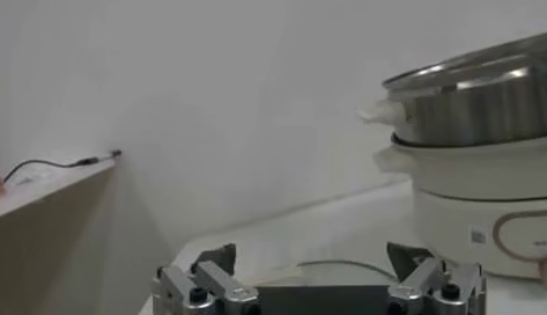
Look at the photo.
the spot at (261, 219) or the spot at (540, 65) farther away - The spot at (261, 219)
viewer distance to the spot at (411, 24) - 708 millimeters
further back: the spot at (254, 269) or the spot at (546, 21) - The spot at (546, 21)
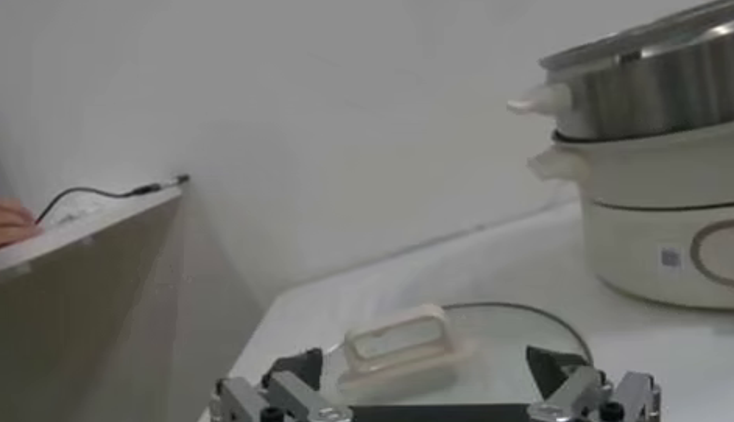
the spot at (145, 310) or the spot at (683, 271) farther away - The spot at (145, 310)
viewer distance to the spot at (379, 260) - 794 millimeters
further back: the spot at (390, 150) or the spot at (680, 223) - The spot at (390, 150)
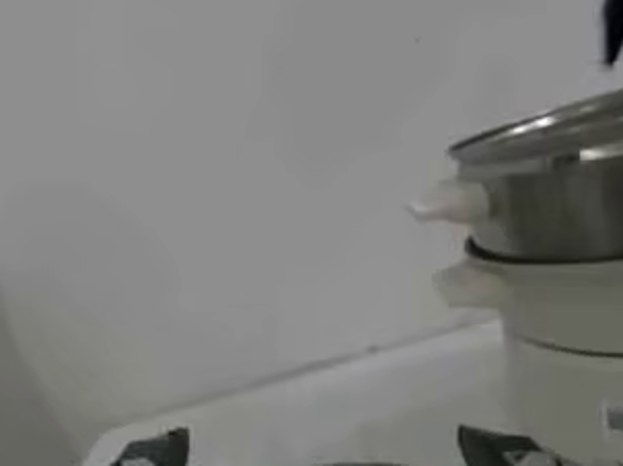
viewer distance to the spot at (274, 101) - 750 millimeters
